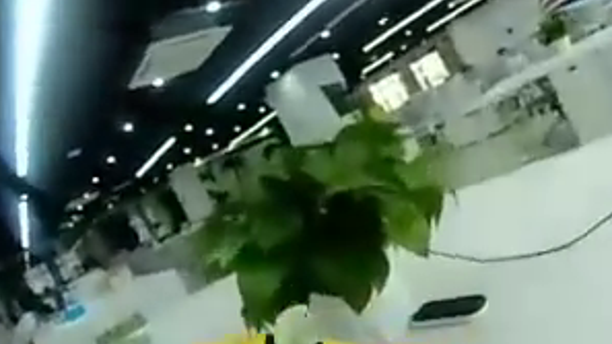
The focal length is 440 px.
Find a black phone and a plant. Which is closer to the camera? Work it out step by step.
Black phone: at (448, 310), depth ≈ 55.1 cm
Plant: at (306, 223), depth ≈ 49.0 cm
Depths: 49.0 < 55.1
Answer: plant
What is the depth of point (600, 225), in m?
0.541
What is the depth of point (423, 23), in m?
5.179
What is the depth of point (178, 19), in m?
3.776
